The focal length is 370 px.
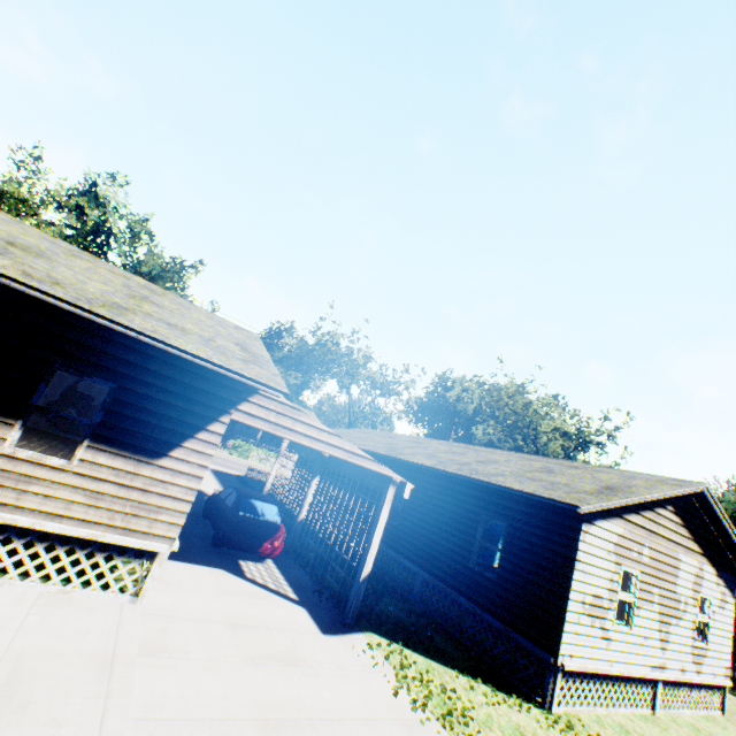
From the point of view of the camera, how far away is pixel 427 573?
12625mm

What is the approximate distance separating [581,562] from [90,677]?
32.7 feet

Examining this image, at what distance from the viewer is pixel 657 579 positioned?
10.9 meters

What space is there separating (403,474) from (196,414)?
10493 mm

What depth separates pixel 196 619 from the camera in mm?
6980

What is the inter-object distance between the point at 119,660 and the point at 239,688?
1777 mm

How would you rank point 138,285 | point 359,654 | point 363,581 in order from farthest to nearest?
point 138,285
point 363,581
point 359,654

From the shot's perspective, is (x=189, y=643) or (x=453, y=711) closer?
(x=189, y=643)

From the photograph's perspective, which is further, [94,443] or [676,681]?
[676,681]

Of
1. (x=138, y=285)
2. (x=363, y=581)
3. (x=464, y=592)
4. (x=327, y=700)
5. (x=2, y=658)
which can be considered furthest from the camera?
(x=464, y=592)

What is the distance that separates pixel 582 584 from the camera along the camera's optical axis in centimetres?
912

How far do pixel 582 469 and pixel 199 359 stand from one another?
1326 centimetres

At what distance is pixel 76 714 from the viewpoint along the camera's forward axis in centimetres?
422

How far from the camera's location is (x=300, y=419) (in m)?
8.52

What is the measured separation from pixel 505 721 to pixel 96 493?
29.5 feet

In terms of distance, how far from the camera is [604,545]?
9.69 m

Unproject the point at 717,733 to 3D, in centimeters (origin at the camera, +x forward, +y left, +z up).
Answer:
(1071, -1016, -1063)

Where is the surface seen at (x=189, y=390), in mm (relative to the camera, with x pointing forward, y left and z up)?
(7406, 3599, -451)

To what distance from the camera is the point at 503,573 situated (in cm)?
1042

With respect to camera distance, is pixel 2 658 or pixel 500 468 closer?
pixel 2 658

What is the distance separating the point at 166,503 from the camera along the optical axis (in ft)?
23.3

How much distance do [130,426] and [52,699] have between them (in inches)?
153

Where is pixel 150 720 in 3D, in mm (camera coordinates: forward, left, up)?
(4480, 2653, -4291)
